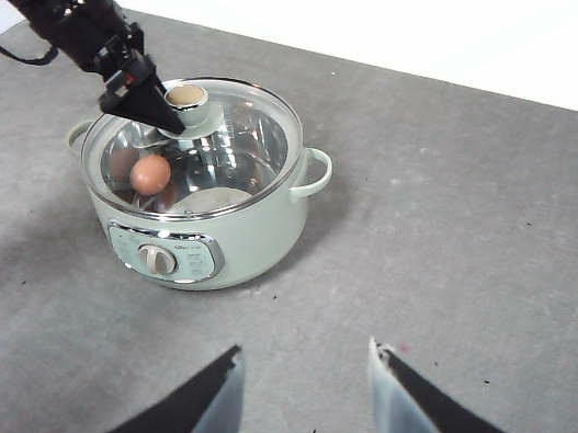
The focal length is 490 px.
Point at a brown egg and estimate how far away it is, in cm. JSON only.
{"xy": [150, 170], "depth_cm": 58.4}
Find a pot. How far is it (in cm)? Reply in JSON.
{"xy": [202, 221], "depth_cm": 47.4}
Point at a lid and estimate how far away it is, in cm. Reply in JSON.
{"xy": [236, 150], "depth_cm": 61.4}
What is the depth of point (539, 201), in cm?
66.5
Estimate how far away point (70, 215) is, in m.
0.65
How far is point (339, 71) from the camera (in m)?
0.86
